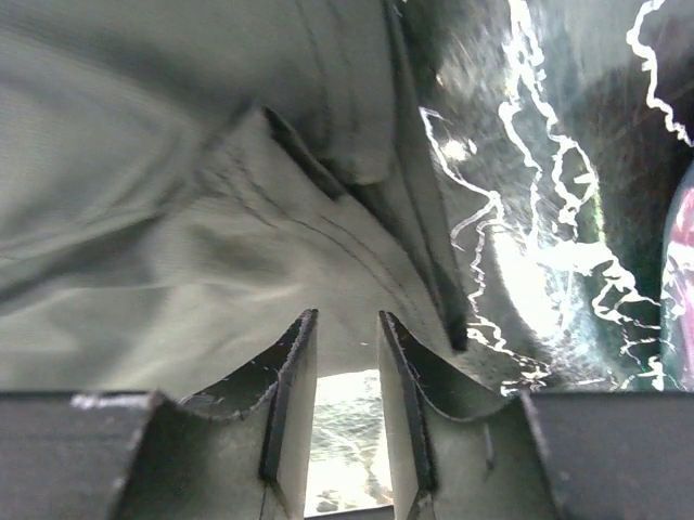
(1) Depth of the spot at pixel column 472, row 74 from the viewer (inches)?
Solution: Looks like 4.4 inches.
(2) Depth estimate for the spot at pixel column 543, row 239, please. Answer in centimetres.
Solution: Maybe 15.1 centimetres.
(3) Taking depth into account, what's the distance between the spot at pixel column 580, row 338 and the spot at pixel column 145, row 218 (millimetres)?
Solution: I get 186 millimetres.
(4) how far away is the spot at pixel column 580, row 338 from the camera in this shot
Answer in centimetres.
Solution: 19.0 centimetres or so.
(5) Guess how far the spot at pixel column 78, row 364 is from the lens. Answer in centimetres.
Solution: Depth: 20.1 centimetres.
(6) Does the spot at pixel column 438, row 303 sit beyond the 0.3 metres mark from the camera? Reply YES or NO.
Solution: NO
